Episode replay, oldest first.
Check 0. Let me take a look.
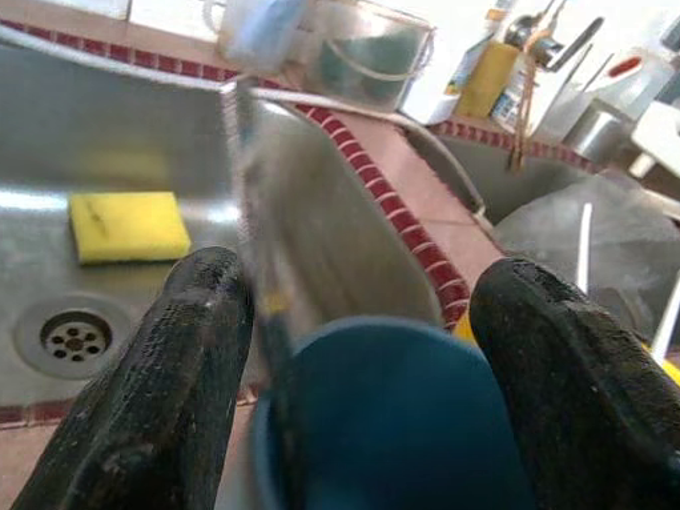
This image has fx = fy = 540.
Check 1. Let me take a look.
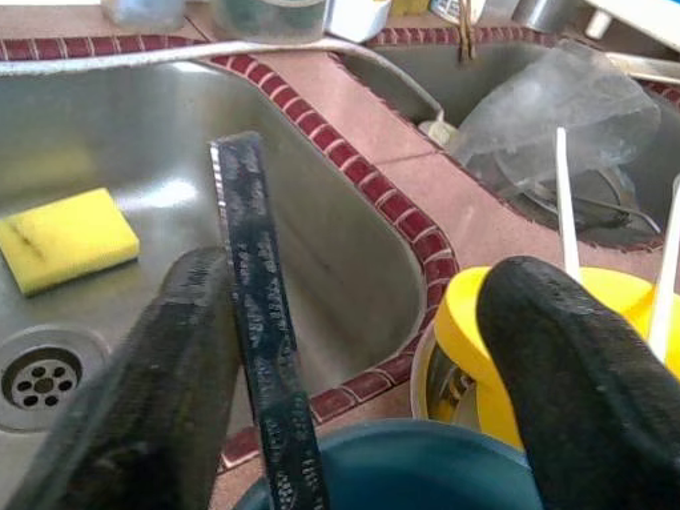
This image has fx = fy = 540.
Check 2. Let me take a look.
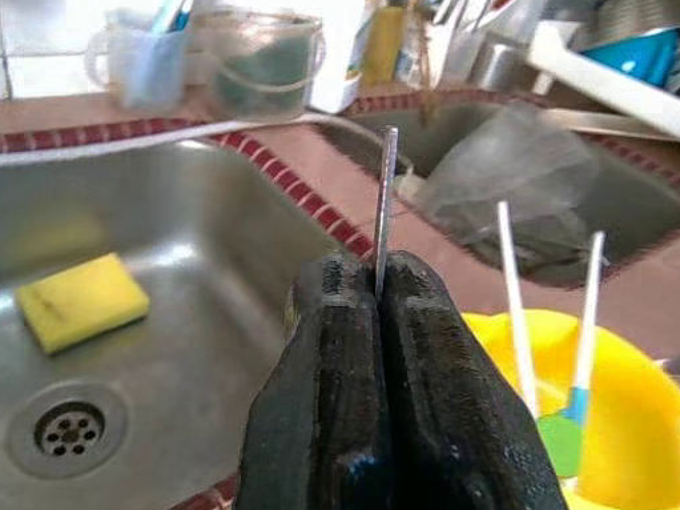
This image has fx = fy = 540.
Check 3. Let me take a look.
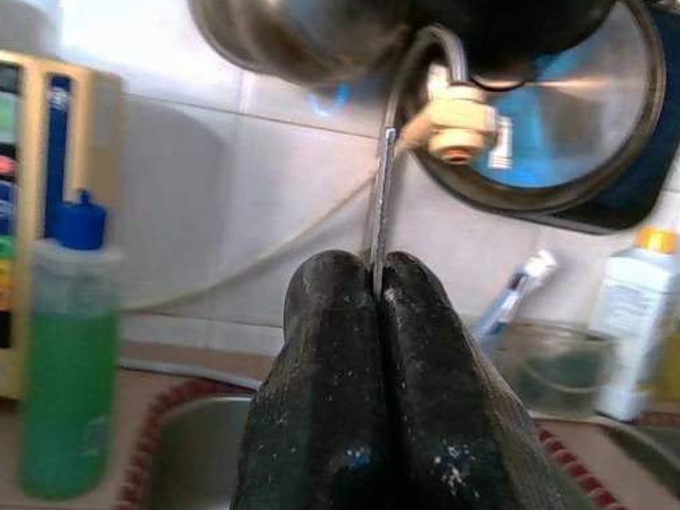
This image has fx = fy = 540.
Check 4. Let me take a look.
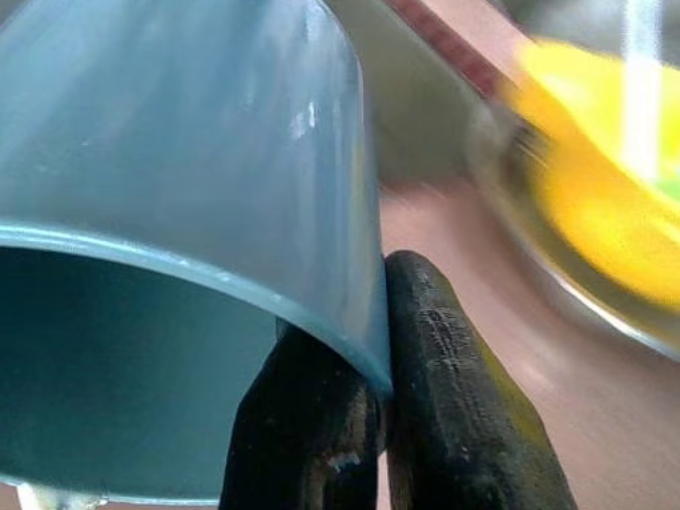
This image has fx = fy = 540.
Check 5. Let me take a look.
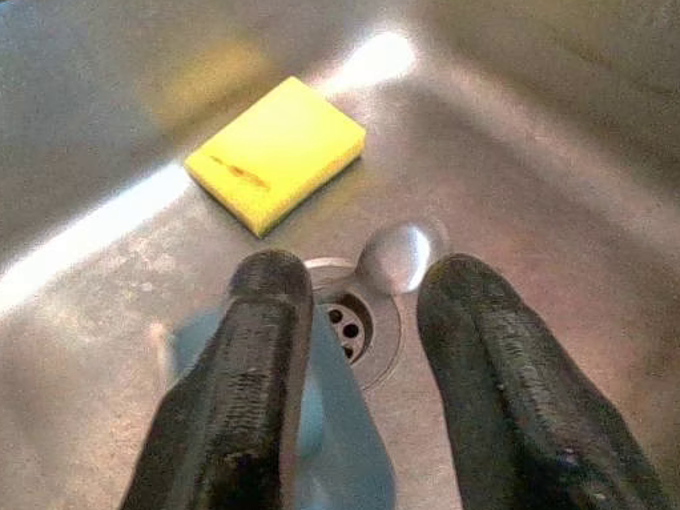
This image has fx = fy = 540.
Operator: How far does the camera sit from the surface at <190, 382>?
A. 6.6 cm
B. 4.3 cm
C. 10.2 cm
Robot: A.
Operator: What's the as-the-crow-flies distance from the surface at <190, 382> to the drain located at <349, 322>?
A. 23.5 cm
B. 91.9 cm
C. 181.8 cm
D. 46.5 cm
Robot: A.
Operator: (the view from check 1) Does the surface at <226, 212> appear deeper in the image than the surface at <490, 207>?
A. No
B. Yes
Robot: A.
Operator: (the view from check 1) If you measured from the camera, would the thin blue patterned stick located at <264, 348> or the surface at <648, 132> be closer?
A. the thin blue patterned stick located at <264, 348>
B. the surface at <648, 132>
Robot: A.
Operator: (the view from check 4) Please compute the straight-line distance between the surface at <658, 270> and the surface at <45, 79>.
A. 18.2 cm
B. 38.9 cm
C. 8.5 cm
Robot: A.
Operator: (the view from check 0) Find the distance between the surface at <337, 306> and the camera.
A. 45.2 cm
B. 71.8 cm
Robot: A.
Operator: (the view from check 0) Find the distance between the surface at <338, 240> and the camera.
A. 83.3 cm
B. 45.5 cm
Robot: B.
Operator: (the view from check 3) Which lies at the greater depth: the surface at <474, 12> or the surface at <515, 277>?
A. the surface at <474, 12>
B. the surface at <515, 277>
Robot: B.
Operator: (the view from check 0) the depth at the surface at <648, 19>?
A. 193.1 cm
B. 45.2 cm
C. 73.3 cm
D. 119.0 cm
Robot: C.
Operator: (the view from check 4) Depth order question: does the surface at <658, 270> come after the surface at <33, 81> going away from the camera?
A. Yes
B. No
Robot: A.
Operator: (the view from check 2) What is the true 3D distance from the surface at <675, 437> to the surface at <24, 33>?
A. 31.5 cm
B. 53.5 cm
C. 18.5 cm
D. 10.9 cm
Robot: B.
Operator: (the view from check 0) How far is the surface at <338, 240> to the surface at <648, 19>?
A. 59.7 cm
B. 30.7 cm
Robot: A.
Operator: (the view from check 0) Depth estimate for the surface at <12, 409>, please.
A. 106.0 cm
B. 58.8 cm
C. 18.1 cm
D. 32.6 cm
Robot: C.
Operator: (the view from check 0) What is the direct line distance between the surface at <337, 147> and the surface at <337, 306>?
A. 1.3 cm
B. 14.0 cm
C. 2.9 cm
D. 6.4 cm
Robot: B.
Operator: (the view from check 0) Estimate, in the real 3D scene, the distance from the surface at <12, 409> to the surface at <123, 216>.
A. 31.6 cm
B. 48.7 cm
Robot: A.
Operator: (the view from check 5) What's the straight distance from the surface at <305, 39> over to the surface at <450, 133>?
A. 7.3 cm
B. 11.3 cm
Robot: B.
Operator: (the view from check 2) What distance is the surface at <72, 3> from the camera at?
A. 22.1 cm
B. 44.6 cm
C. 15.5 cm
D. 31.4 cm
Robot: B.
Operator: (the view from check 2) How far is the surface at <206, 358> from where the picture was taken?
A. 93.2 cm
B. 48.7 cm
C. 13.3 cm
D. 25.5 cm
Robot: B.
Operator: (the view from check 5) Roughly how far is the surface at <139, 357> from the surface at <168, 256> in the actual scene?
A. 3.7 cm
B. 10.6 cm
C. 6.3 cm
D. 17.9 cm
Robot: C.
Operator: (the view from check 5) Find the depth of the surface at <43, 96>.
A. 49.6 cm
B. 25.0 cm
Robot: B.
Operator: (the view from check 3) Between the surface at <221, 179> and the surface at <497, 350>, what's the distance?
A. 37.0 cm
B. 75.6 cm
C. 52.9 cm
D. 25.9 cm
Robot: A.
